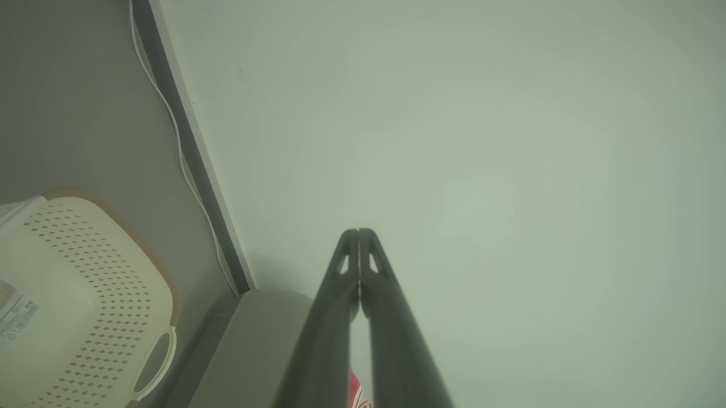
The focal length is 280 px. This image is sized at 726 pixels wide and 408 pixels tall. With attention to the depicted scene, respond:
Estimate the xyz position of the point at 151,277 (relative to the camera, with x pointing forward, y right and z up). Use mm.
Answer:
(452, -358, -105)

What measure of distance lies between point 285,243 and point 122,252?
478 millimetres

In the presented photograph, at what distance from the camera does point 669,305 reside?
0.883m

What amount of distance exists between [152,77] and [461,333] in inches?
48.17

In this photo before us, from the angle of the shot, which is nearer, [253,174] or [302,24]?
[302,24]

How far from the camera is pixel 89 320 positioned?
445 millimetres

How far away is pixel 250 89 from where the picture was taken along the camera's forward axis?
646mm

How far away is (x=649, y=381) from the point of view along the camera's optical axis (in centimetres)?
108.6

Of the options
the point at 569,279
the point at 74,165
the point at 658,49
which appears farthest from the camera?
the point at 569,279

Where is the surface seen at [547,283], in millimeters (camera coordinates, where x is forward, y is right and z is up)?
(881, 591, -222)

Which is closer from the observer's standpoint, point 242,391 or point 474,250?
point 242,391

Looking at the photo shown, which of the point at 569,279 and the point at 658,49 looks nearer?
the point at 658,49

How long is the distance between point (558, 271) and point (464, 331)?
38.8 centimetres

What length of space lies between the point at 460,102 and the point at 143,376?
2.632ft

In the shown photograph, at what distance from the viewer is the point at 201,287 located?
2.559 feet

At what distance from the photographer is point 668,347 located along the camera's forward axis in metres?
0.972

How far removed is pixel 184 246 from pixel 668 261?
1418 mm

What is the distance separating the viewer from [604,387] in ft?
3.706

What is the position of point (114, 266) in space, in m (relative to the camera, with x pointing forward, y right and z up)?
(0.431, -0.408, -0.084)

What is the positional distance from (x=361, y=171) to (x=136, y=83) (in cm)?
54.2

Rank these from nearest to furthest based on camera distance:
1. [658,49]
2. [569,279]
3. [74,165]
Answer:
[74,165]
[658,49]
[569,279]

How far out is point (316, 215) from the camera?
2.670 ft

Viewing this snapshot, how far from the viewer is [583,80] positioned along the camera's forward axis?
1.948ft
